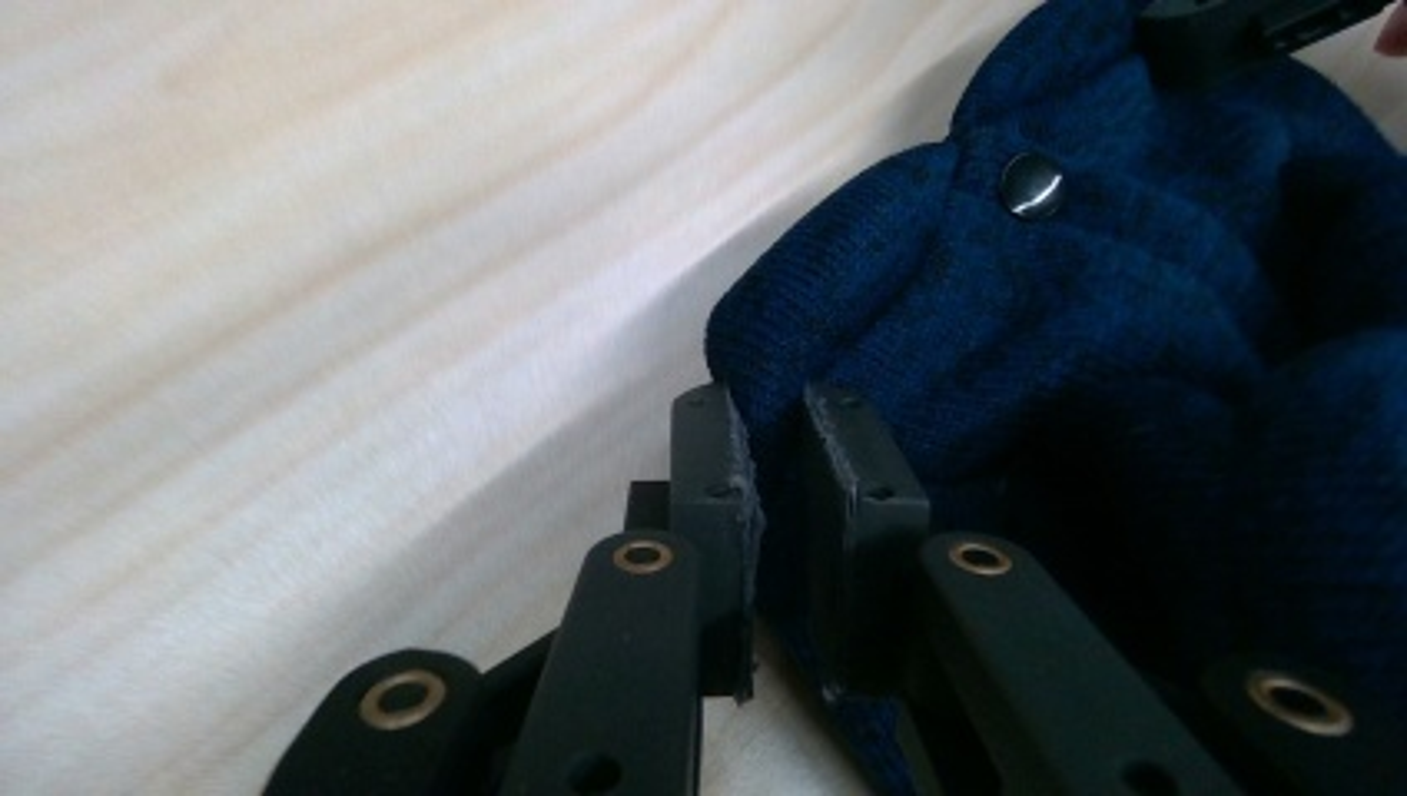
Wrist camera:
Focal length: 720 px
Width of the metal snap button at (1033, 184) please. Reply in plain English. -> Looks like 1.1 cm.
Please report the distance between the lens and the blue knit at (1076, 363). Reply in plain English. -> About 11.2 cm from the camera.
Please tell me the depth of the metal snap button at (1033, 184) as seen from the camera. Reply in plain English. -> 12.8 cm from the camera.
